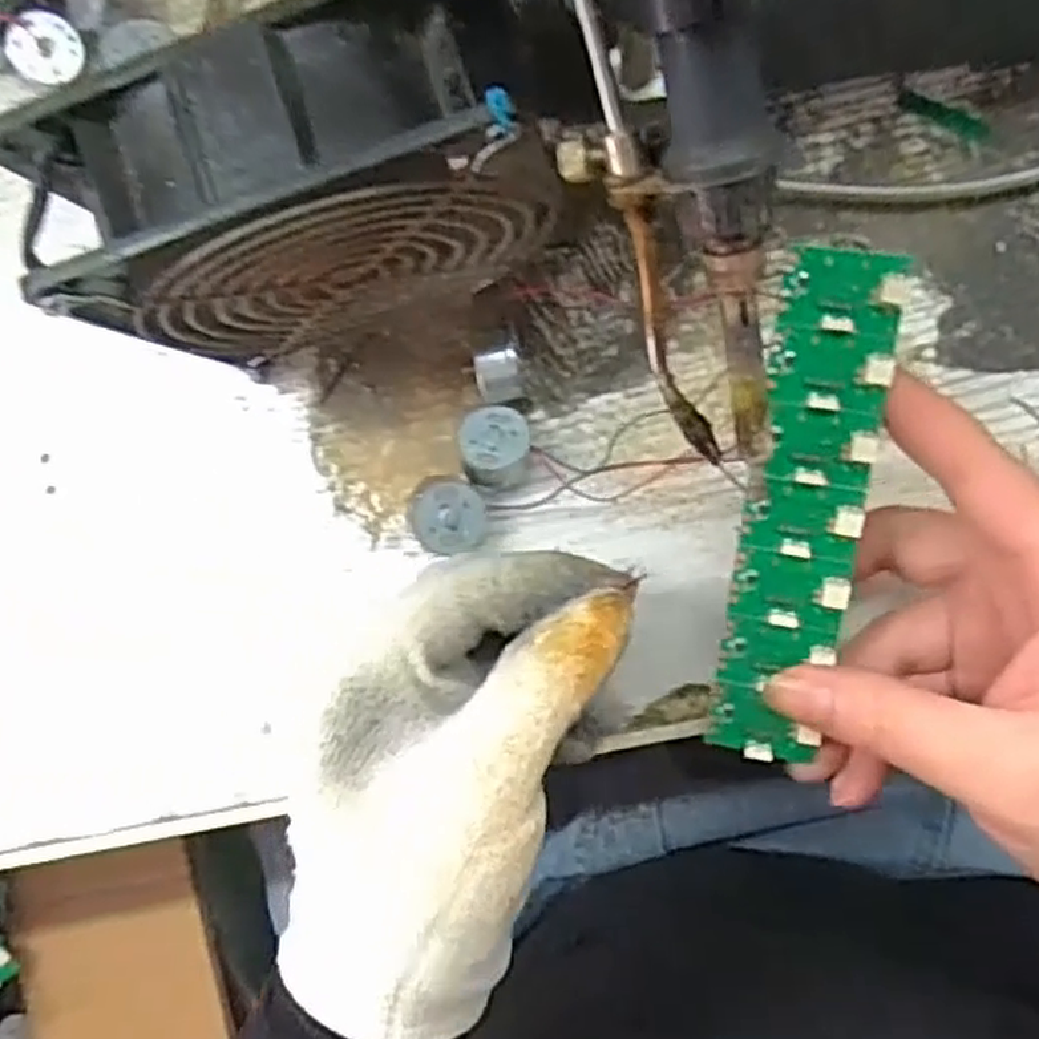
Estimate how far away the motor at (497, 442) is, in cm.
30.5
